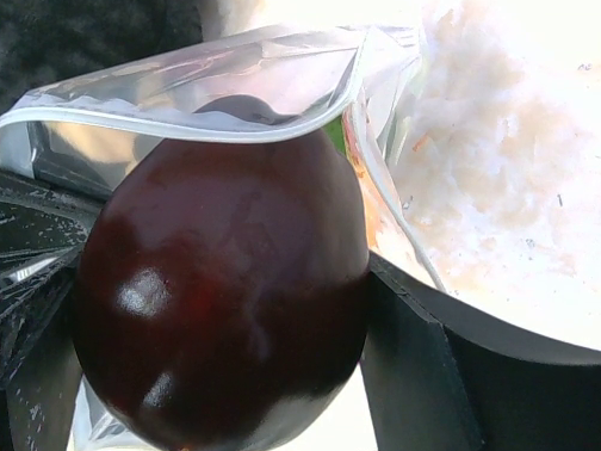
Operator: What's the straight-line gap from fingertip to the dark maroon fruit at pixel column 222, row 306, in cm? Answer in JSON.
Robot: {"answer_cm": 5.7}
